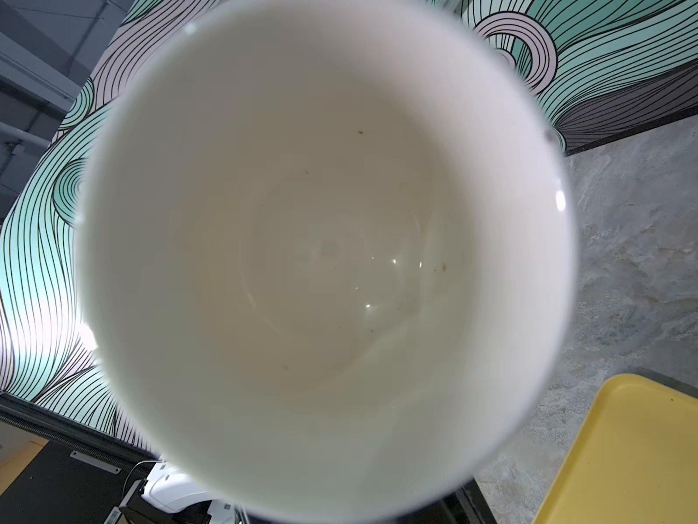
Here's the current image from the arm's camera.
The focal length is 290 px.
As far as I can tell, pixel (603, 434) is 32.9 cm from the camera.
From where the picture was taken, pixel (137, 46) is about 63.4 cm away.
Pixel (575, 334) and pixel (583, 257) are 12.8 cm apart.
Pixel (497, 21) appears at a camera distance of 50.3 cm.
